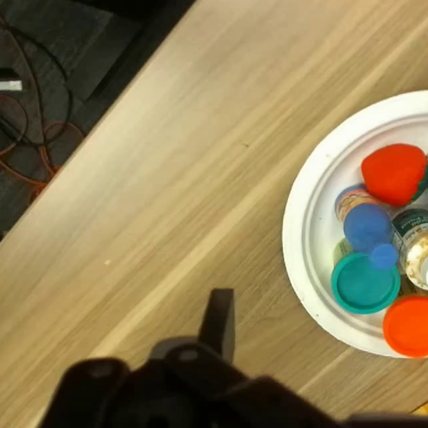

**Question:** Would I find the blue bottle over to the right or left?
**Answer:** right

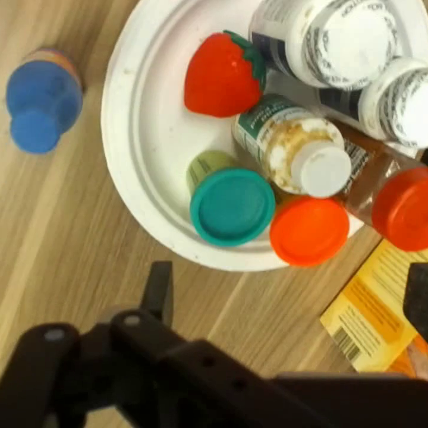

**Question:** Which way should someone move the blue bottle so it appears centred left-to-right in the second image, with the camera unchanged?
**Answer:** right

